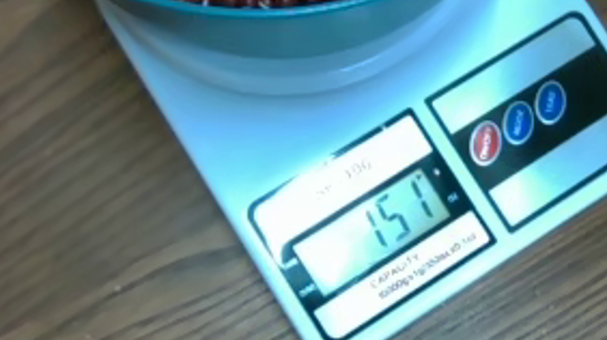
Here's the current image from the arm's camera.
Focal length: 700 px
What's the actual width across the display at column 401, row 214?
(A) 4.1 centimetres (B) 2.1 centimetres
(B) 2.1 centimetres
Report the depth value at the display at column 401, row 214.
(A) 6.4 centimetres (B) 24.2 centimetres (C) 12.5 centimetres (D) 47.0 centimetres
(B) 24.2 centimetres
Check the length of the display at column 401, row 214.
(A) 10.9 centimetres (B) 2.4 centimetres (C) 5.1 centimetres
(C) 5.1 centimetres
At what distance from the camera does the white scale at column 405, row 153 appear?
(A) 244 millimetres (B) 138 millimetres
(A) 244 millimetres
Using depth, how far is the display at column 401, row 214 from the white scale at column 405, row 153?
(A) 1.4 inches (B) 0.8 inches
(B) 0.8 inches
